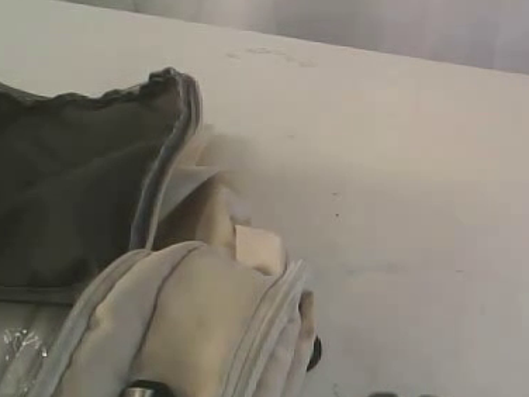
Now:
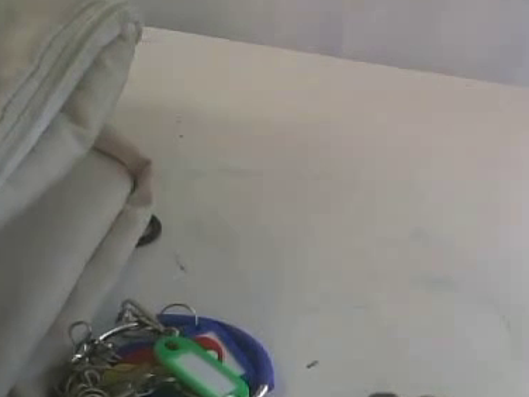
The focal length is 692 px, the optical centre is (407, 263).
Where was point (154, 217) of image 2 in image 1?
[316, 340]
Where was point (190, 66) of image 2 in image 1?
[344, 104]
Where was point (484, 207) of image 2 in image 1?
out of view
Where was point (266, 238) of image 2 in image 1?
[411, 360]
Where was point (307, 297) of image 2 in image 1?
out of view
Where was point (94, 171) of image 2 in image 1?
hidden
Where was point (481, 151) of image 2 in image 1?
out of view
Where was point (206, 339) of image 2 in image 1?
out of view
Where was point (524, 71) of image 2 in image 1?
out of view
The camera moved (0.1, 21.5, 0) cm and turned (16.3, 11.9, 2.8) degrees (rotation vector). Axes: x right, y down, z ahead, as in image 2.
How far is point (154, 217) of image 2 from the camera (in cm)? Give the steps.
In image 1: (316, 340)
Lens distortion: small
Without the rotation = (316, 340) rotated by (-16.3, -11.9, -2.8) degrees = (158, 572)
Parallax in y = 572 − 217 = 355 px
Pixels from centre = 572 − 263 = 309 px
Depth = (focal length × move down − pixels from centre × move ahead) / parallax = (692 × 21.5 − 309 × 0) / 355 = (14878 − 0) / 355 = 14878 / 355 = 41.9 cm
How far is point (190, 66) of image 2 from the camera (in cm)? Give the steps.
In image 1: (344, 104)
Lens distortion: small
Without the rotation = (344, 104) rotated by (-16.3, -11.9, -2.8) degrees = (193, 309)
Parallax in y = 309 − 66 = 243 px
Pixels from centre = 309 − 263 = 46 px
Depth = (focal length × move down − pixels from centre × move ahead) / parallax = (692 × 21.5 − 46 × 0) / 243 = (14878 − 0) / 243 = 14878 / 243 = 61.2 cm
